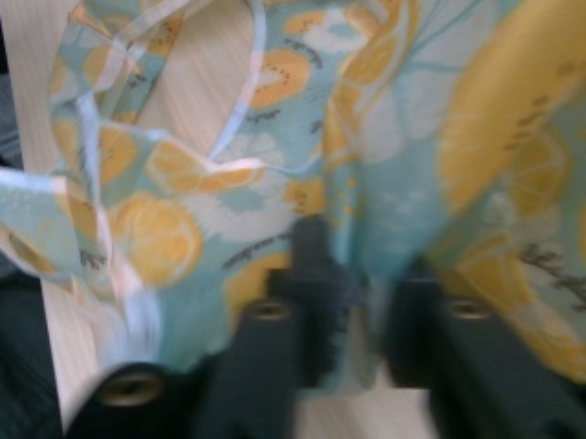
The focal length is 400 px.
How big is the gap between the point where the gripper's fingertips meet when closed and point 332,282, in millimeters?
37

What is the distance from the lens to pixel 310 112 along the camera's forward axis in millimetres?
194

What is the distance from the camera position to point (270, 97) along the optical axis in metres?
0.204

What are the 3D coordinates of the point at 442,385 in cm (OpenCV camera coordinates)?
(2.5, 2.7, 6.4)

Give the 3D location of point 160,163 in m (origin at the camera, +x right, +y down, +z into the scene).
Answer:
(-0.061, -0.026, 0.185)

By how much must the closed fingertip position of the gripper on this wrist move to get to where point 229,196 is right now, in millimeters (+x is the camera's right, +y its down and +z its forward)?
(-39, -16, 56)

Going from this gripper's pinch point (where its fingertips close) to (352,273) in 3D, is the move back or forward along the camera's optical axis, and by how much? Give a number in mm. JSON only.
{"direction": "back", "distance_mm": 27}

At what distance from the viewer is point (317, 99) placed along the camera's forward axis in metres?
0.197

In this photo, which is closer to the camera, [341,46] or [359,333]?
[359,333]

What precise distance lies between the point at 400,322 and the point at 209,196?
0.113 meters

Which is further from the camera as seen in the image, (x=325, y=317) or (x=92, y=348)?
(x=92, y=348)

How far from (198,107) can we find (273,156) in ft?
0.181

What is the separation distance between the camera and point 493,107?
0.260ft

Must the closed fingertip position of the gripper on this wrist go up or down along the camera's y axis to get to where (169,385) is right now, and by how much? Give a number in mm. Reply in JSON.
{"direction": "down", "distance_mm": 17}

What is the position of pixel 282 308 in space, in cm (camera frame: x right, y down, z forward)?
(-0.2, 1.6, 7.1)

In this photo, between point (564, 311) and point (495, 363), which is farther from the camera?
point (564, 311)

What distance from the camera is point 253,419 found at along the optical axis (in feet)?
0.157

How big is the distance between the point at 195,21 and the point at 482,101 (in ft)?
0.691

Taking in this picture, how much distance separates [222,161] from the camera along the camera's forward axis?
18.9 cm

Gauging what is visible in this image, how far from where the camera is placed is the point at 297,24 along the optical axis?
0.738 ft

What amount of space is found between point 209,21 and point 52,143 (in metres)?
0.114

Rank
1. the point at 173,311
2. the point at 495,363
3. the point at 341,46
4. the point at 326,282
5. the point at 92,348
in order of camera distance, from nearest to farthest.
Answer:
the point at 495,363 → the point at 326,282 → the point at 173,311 → the point at 92,348 → the point at 341,46

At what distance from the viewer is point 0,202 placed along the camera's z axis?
0.174m

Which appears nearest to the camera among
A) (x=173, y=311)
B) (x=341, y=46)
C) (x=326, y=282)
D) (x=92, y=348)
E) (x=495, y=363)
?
(x=495, y=363)

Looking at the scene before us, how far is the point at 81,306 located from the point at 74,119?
4.08 inches

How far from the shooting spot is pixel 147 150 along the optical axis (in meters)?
0.189

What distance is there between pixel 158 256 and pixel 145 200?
0.035 m
